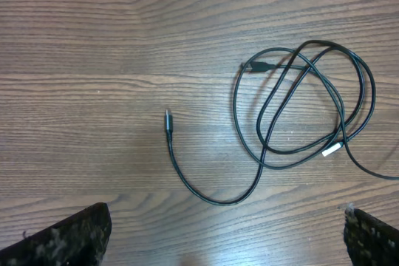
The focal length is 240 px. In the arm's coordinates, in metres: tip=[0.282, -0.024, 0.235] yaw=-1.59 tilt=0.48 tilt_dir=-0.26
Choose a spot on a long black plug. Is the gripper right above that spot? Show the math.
Long black plug: at (169, 119)
Where the gripper would land: (208, 159)
Gap right in the image ≈ -0.054 m
Gap up in the image ≈ 0.055 m
Image right, in the arm's axes = (cos(yaw), sin(yaw)) = (cos(-1.59), sin(-1.59)) = (-0.019, -1.000)
Image up, in the arm's axes = (-sin(yaw), cos(yaw)) = (1.000, -0.019)
Move = gap right · image right + gap up · image up = -0.054 · (-0.019, -1.000) + 0.055 · (1.000, -0.019) = (0.056, 0.053) m
Goal = tip + move = (0.282, -0.024) + (0.056, 0.053) = (0.338, 0.029) m
Length of the move = √(0.056² + 0.053²) = 0.077 m
Lined up (within 0.02 m)? 0.077 ≥ 0.02, so no
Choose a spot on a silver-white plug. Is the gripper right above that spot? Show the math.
Silver-white plug: at (332, 150)
Where the gripper would land: (208, 159)
Gap right in the image ≈ 0.183 m
Gap up in the image ≈ 0.014 m
Image right, in the arm's axes = (cos(yaw), sin(yaw)) = (cos(-1.59), sin(-1.59)) = (-0.019, -1.000)
Image up, in the arm's axes = (-sin(yaw), cos(yaw)) = (1.000, -0.019)
Move = gap right · image right + gap up · image up = 0.183 · (-0.019, -1.000) + 0.014 · (1.000, -0.019) = (0.011, -0.183) m
Goal = tip + move = (0.282, -0.024) + (0.011, -0.183) = (0.293, -0.207) m
Length of the move = √(0.011² + (-0.183)²) = 0.183 m
Lined up (within 0.02 m)? 0.183 ≥ 0.02, so no
